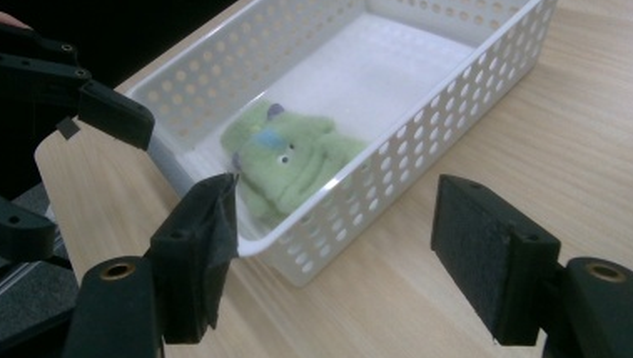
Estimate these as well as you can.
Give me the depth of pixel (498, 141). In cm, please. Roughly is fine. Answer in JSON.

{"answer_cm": 27}

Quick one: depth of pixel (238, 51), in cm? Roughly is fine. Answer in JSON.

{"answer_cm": 34}

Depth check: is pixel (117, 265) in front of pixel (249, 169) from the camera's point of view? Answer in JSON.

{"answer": true}

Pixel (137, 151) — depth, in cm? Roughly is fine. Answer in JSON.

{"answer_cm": 38}

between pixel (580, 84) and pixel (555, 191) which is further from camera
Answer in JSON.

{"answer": "pixel (580, 84)"}

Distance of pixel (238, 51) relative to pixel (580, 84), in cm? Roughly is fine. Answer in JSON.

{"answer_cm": 29}

